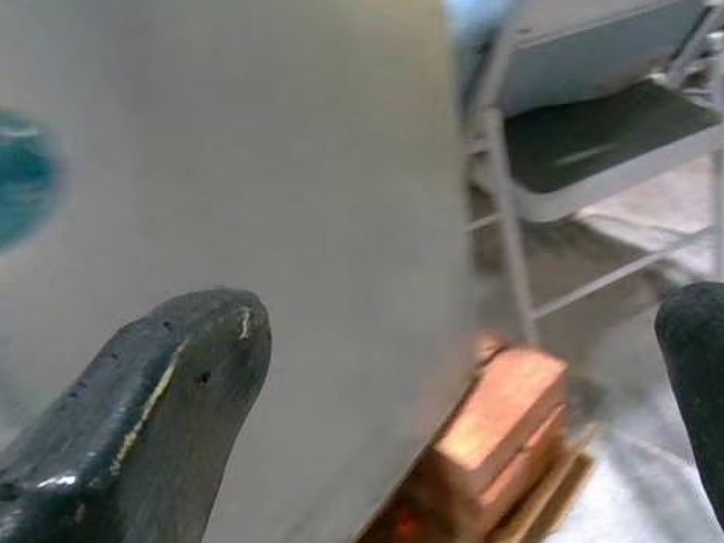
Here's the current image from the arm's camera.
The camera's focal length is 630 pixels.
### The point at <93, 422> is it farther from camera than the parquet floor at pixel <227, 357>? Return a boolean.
not found

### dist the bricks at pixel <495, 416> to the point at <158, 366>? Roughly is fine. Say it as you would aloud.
seventy-three centimetres

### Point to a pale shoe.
no pale shoe in this image

